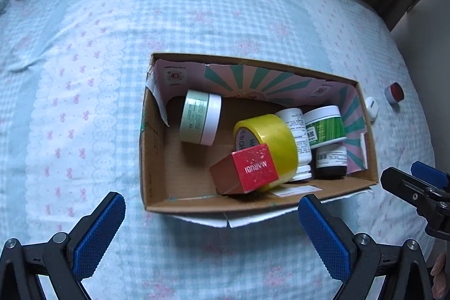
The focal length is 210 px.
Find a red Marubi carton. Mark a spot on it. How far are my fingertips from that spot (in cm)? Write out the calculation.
Where the fingertips would meet: pixel (212, 189), depth ≈ 13.1 cm
Red Marubi carton: pixel (246, 171), depth ≈ 19.3 cm
Ahead = object depth - fingertip depth = 19.3 - 13.1 = 6.2 cm
Right of the fingertips ≈ 3.3 cm
Down from the fingertips ≈ -0.1 cm
Distance = sqrt(ahead^2 + right^2 + down^2) = sqrt(6.2^2 + 3.3^2 + (-0.1)^2) = 7.0 cm
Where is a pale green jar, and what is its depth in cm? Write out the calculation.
Pixel: (201, 117)
Edges: (196, 144), (204, 92)
Apparent size = sqrt((204 - 196)^2 + (144 - 92)^2) = 53 px
Actual size ≈ 6.4 cm
Depth = focal length * actual size / apparent size = 210 * 6.4 / 53 = 25.4 cm
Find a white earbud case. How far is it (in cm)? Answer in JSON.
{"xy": [372, 106], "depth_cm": 36.2}
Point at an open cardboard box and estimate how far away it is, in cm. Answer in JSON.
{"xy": [152, 186], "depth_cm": 20.0}
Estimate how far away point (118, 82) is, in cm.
30.4
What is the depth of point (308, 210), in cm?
9.6
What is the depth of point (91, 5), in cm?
34.0
